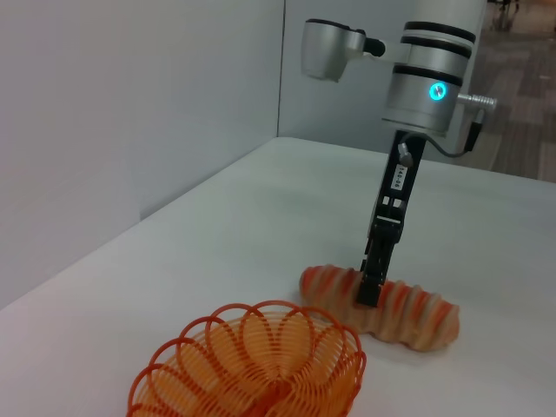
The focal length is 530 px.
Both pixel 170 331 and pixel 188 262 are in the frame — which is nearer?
pixel 170 331

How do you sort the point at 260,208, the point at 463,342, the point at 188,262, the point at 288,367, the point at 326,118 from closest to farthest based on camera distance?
the point at 288,367, the point at 463,342, the point at 188,262, the point at 260,208, the point at 326,118

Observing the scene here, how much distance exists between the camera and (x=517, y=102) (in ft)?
9.607

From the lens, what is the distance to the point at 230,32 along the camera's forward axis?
0.702 m

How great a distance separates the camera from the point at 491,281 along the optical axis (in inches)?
20.76

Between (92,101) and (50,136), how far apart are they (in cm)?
5.8

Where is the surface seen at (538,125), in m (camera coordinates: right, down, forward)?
(1.282, -0.412, 2.576)

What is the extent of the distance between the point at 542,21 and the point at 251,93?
158.62 inches

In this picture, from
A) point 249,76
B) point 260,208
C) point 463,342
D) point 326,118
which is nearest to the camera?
point 463,342

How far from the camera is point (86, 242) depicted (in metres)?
0.540

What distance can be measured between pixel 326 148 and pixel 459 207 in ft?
0.865

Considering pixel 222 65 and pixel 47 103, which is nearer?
pixel 47 103

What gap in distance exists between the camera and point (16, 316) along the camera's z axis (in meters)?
0.460

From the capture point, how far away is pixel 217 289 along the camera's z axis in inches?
19.71

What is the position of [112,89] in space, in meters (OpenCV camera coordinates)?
(-0.156, -0.119, 0.522)

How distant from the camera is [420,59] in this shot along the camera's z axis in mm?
351

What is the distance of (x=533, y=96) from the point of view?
305.4 centimetres

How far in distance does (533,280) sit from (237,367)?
0.331 meters

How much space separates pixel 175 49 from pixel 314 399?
0.419m

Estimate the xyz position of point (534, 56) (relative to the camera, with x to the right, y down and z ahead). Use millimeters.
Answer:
(2011, -1188, 4093)

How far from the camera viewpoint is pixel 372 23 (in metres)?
0.826

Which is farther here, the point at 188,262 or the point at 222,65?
the point at 222,65

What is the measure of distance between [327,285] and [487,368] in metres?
0.139
